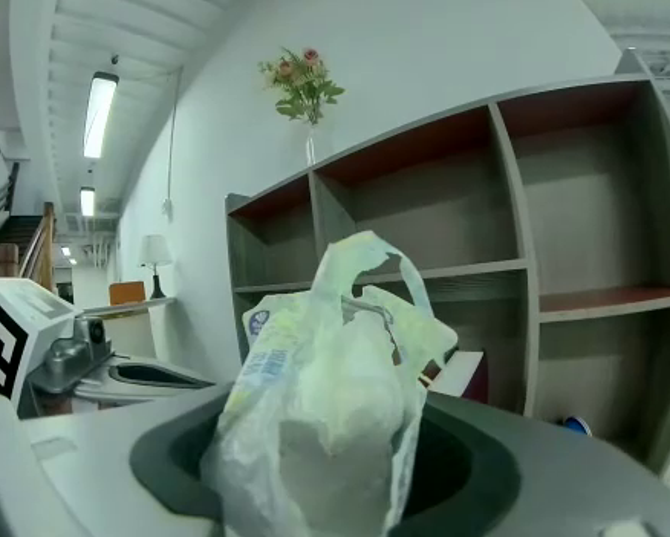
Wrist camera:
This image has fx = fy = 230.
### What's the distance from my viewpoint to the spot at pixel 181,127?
Roughly 1.181 metres.

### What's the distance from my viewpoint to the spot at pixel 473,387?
Roughly 0.216 metres.

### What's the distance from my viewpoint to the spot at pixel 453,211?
Roughly 0.393 metres.

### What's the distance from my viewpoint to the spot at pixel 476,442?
Roughly 0.051 metres.

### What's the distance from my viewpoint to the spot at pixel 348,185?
Roughly 0.503 metres.

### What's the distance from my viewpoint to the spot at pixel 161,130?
Roughly 1.475 metres.

